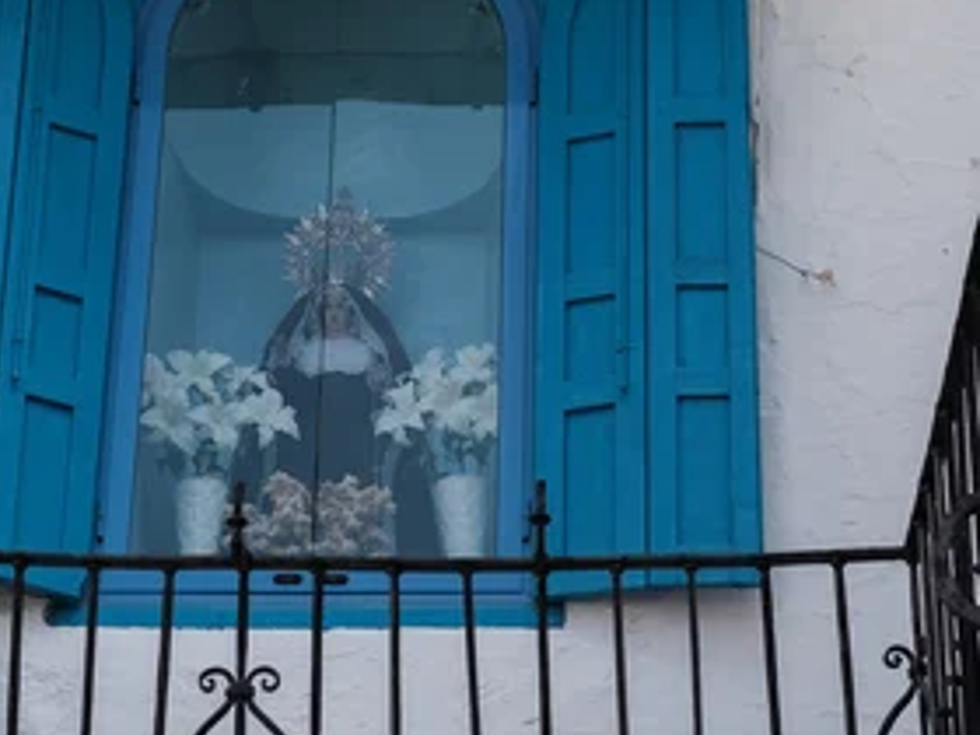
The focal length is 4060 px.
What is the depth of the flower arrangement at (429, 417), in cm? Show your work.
Opposite edges: (436, 348), (436, 476)
Physical span ≈ 28.9 cm
Apparent span = 476 - 348 = 128 px
Depth = focal length × physical span / apparent span = 4060 × 28.9 / 128 = 916.7 cm
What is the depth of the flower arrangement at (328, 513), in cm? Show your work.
Opposite edges: (245, 513), (395, 513)
Physical span ≈ 33.4 cm
Apparent span = 395 - 245 = 150 px
Depth = focal length × physical span / apparent span = 4060 × 33.4 / 150 = 904.0 cm
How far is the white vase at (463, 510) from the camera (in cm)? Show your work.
Opposite edges: (459, 472), (462, 558)
Physical span ≈ 19.4 cm
Apparent span = √((462 - 459)² + (558 - 472)²) = 86 px
Depth = focal length × physical span / apparent span = 4060 × 19.4 / 86 = 915.9 cm
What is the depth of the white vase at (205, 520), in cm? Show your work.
Opposite edges: (201, 473), (201, 557)
Physical span ≈ 18.9 cm
Apparent span = 557 - 473 = 84 px
Depth = focal length × physical span / apparent span = 4060 × 18.9 / 84 = 913.5 cm
